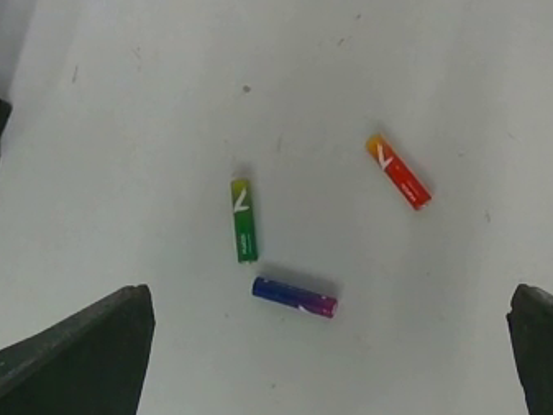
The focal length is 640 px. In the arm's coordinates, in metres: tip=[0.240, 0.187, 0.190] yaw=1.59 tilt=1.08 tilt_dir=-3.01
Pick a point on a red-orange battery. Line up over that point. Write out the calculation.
Red-orange battery: at (383, 153)
Going straight down, the gripper lands at: (406, 321)
Offset right in the image: about -0.009 m
Offset up in the image: about 0.082 m
Image right, in the arm's axes = (cos(yaw), sin(yaw)) = (cos(1.59), sin(1.59)) = (-0.019, 1.000)
Image up, in the arm's axes = (-sin(yaw), cos(yaw)) = (-1.000, -0.019)
Move = offset right * image right + offset up * image up = -0.009 * (-0.019, 1.000) + 0.082 * (-1.000, -0.019) = (-0.082, -0.011) m
Target = tip + move = (0.240, 0.187) + (-0.082, -0.011) = (0.158, 0.176) m
Length of the move = sqrt((-0.082)^2 + (-0.011)^2) = 0.083 m
Lined up already (within 0.02 m)? 0.083 >= 0.02, so no
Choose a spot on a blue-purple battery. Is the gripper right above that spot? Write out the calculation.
Blue-purple battery: at (287, 296)
Going straight down, the gripper lands at: (406, 321)
Offset right in the image: about -0.059 m
Offset up in the image: about 0.013 m
Image right, in the arm's axes = (cos(yaw), sin(yaw)) = (cos(1.59), sin(1.59)) = (-0.019, 1.000)
Image up, in the arm's axes = (-sin(yaw), cos(yaw)) = (-1.000, -0.019)
Move = offset right * image right + offset up * image up = -0.059 * (-0.019, 1.000) + 0.013 * (-1.000, -0.019) = (-0.012, -0.059) m
Target = tip + move = (0.240, 0.187) + (-0.012, -0.059) = (0.228, 0.128) m
Length of the move = sqrt((-0.012)^2 + (-0.059)^2) = 0.060 m
Lined up (within 0.02 m)? 0.060 >= 0.02, so no
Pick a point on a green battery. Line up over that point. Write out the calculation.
Green battery: at (240, 186)
Going straight down, the gripper lands at: (406, 321)
Offset right in the image: about -0.084 m
Offset up in the image: about 0.070 m
Image right, in the arm's axes = (cos(yaw), sin(yaw)) = (cos(1.59), sin(1.59)) = (-0.019, 1.000)
Image up, in the arm's axes = (-sin(yaw), cos(yaw)) = (-1.000, -0.019)
Move = offset right * image right + offset up * image up = -0.084 * (-0.019, 1.000) + 0.070 * (-1.000, -0.019) = (-0.068, -0.085) m
Target = tip + move = (0.240, 0.187) + (-0.068, -0.085) = (0.172, 0.102) m
Length of the move = sqrt((-0.068)^2 + (-0.085)^2) = 0.109 m
Lined up already (within 0.02 m)? 0.109 >= 0.02, so no
